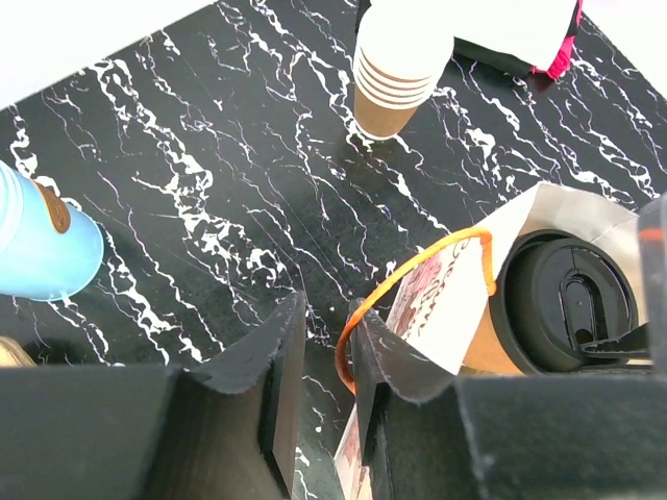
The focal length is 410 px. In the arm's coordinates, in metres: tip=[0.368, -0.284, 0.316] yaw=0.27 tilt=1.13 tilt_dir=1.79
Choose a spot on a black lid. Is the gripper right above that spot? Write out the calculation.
Black lid: at (564, 297)
Where the gripper would land: (305, 344)
Gap right in the picture ≈ 0.125 m
Gap up in the picture ≈ 0.013 m
Picture right, in the arm's axes = (cos(yaw), sin(yaw)) = (cos(0.27), sin(0.27)) = (0.964, 0.267)
Picture up, in the arm's axes = (-sin(yaw), cos(yaw)) = (-0.267, 0.964)
Move = gap right · picture right + gap up · picture up = 0.125 · (0.964, 0.267) + 0.013 · (-0.267, 0.964) = (0.117, 0.046) m
Goal = tip + move = (0.368, -0.284) + (0.117, 0.046) = (0.485, -0.238) m
Distance to move = √(0.117² + 0.046²) = 0.126 m
Lined up (within 0.02 m)? 0.126 ≥ 0.02, so no
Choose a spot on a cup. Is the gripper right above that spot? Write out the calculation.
Cup: at (52, 245)
Where the gripper would land: (305, 344)
Gap right in the picture ≈ -0.229 m
Gap up in the picture ≈ 0.078 m
Picture right, in the arm's axes = (cos(yaw), sin(yaw)) = (cos(0.27), sin(0.27)) = (0.964, 0.267)
Picture up, in the arm's axes = (-sin(yaw), cos(yaw)) = (-0.267, 0.964)
Move = gap right · picture right + gap up · picture up = -0.229 · (0.964, 0.267) + 0.078 · (-0.267, 0.964) = (-0.242, 0.014) m
Goal = tip + move = (0.368, -0.284) + (-0.242, 0.014) = (0.126, -0.270) m
Distance to move = √((-0.242)² + 0.014²) = 0.242 m
Lined up (within 0.02 m)? 0.242 ≥ 0.02, so no
